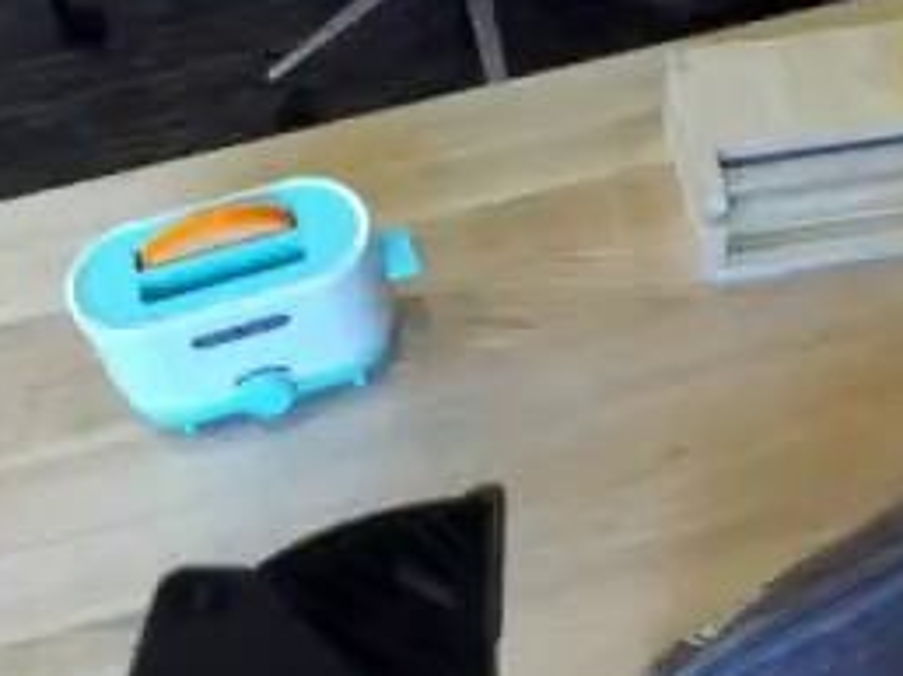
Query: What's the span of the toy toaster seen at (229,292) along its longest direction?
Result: Roughly 14.4 cm.
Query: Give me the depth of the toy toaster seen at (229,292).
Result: Looks like 54.8 cm.
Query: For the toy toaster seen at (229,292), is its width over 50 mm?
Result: yep
